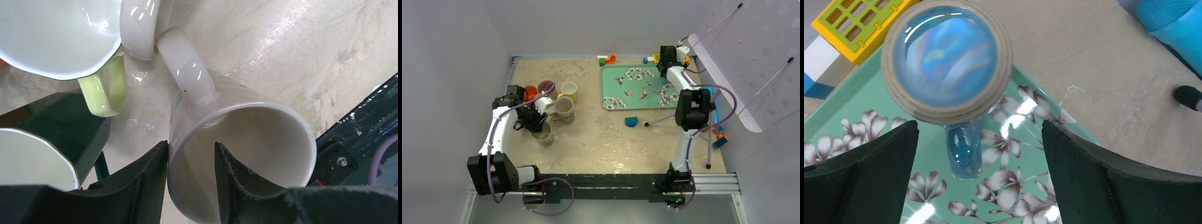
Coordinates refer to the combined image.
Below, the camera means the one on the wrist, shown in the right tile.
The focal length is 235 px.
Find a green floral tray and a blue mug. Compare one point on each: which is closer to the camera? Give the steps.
Green floral tray: pixel (813, 143), depth ≈ 25.3 cm
Blue mug: pixel (946, 59), depth ≈ 14.2 cm
Compare the depths: 14.2 < 25.3
Closer to the camera: blue mug
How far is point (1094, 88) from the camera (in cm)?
25.7
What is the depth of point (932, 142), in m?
0.25
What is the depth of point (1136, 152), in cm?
24.9
